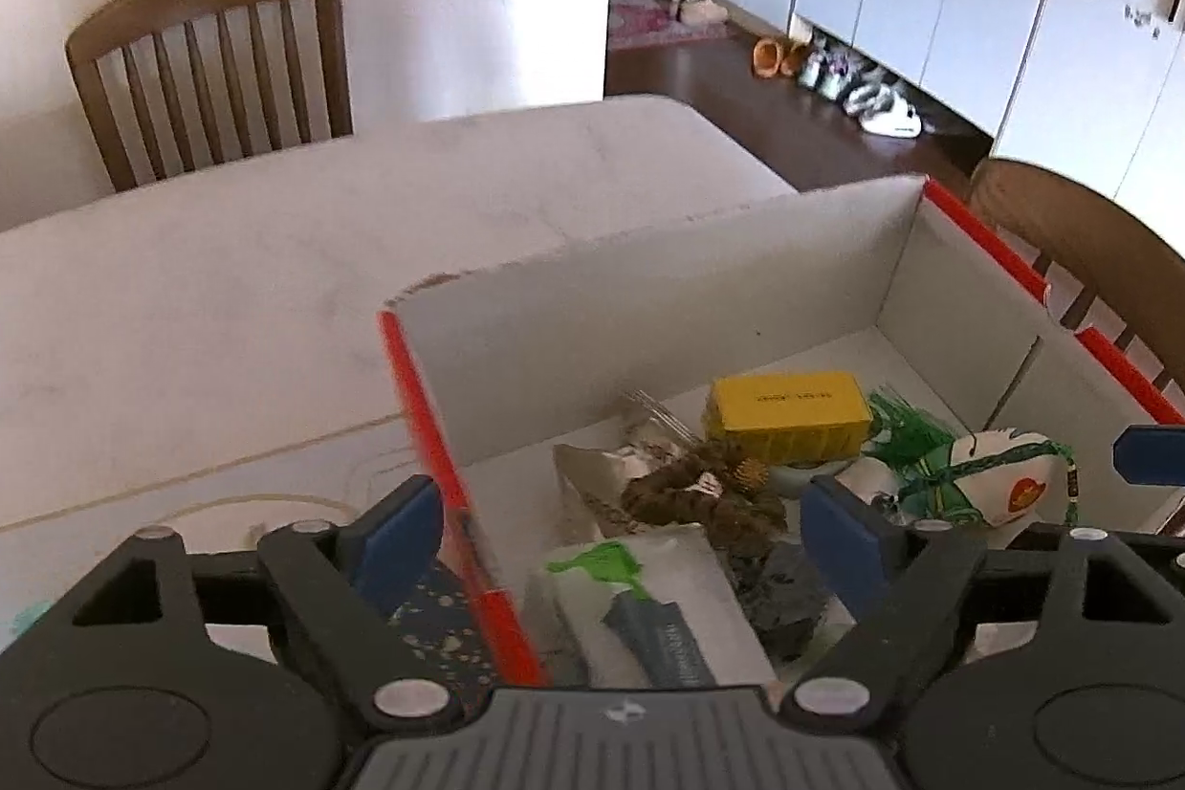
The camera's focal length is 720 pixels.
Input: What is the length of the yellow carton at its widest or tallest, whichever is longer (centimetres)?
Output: Approx. 7.6 centimeters
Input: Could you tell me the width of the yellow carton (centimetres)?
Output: Approx. 4.3 centimeters
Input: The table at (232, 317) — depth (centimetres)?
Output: Approx. 39.2 centimeters
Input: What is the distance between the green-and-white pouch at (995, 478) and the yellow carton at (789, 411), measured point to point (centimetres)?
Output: Approx. 9.6 centimeters
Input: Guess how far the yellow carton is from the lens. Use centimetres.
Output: Approx. 30.6 centimeters
